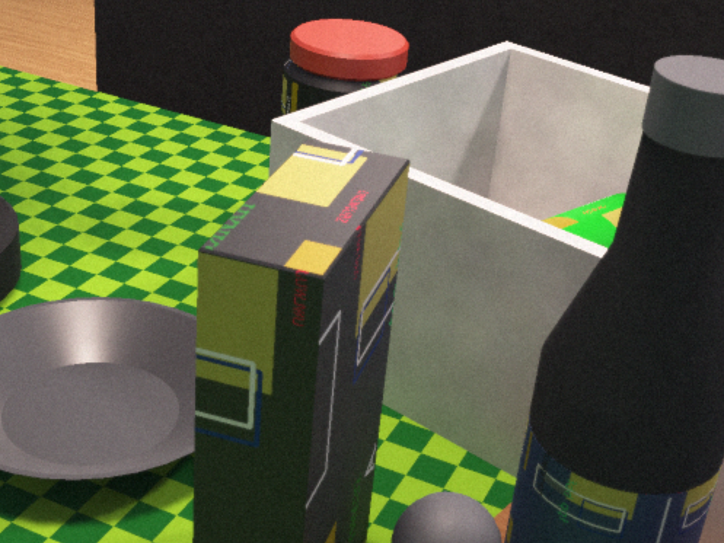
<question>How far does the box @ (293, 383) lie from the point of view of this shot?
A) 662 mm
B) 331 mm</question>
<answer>B) 331 mm</answer>
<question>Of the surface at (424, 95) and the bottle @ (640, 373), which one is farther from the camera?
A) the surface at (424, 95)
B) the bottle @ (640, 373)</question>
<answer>A) the surface at (424, 95)</answer>
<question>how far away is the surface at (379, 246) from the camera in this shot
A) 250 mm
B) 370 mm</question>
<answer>B) 370 mm</answer>
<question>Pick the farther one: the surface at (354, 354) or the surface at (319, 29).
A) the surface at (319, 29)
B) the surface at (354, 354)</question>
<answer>A) the surface at (319, 29)</answer>
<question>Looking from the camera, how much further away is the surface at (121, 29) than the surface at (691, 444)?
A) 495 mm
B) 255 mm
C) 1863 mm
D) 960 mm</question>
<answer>D) 960 mm</answer>
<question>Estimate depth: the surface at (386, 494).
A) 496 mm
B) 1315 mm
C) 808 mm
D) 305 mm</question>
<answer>A) 496 mm</answer>
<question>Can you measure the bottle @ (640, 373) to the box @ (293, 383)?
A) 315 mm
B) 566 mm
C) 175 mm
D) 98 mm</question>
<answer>D) 98 mm</answer>
